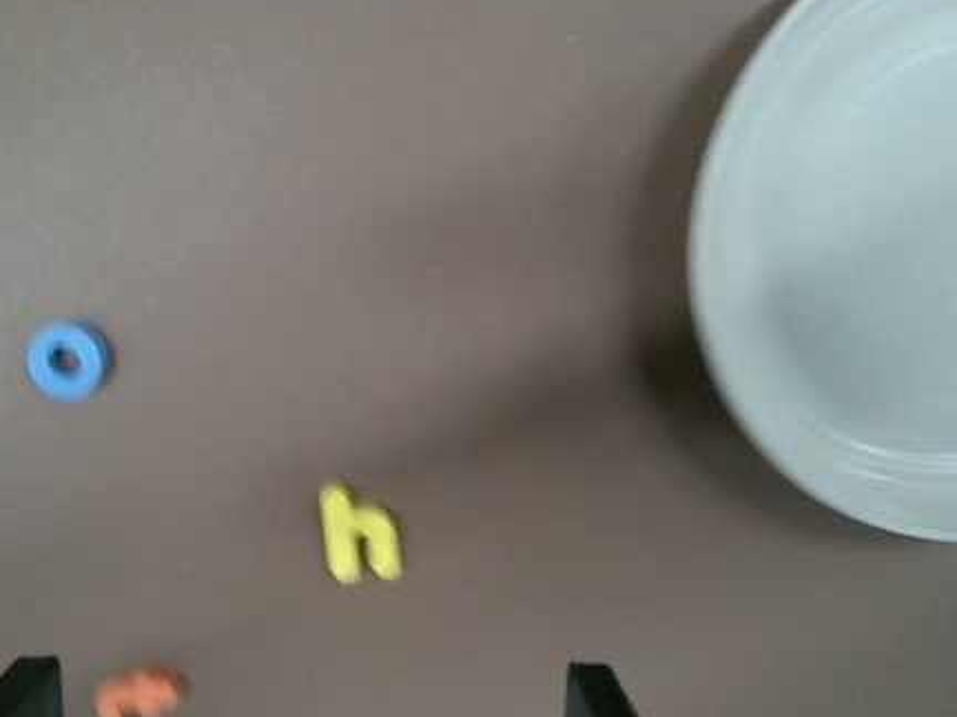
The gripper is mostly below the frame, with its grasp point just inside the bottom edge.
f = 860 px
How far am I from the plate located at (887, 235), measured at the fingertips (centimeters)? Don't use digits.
twenty-three centimetres
